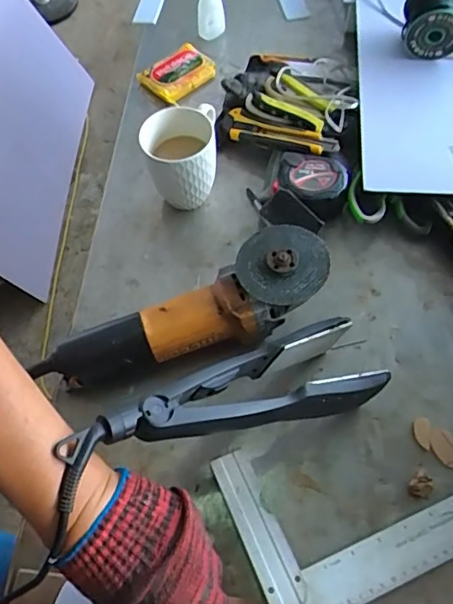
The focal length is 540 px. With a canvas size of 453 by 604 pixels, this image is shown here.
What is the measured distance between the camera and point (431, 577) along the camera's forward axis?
0.468m

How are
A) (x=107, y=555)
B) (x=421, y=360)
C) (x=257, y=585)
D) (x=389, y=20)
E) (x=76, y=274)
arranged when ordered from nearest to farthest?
(x=107, y=555) → (x=257, y=585) → (x=421, y=360) → (x=389, y=20) → (x=76, y=274)

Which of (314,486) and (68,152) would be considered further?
(68,152)

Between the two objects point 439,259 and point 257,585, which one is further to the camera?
point 439,259

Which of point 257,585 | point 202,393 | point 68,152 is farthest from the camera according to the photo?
point 68,152

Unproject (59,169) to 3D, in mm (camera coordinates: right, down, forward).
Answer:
(-551, -438, 1728)

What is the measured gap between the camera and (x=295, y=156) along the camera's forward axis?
652 mm

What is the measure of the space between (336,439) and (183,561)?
0.712ft

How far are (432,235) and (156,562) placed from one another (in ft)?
1.495

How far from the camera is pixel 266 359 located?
1.560 ft

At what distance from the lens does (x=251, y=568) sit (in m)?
0.466

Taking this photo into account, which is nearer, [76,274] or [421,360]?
[421,360]

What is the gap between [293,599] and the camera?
1.450 ft

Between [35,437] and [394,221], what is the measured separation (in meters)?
0.471

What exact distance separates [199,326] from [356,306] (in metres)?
0.180

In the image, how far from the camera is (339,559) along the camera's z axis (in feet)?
1.513

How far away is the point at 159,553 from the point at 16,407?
0.438 ft

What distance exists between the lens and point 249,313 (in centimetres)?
51.4

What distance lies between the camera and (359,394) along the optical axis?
0.483 meters

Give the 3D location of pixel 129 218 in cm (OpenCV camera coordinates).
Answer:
(-12.1, -10.5, 66.1)

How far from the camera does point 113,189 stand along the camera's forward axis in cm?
69.5

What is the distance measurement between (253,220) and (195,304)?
0.167m

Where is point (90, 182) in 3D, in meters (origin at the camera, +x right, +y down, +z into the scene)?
(-0.431, -0.379, 1.671)
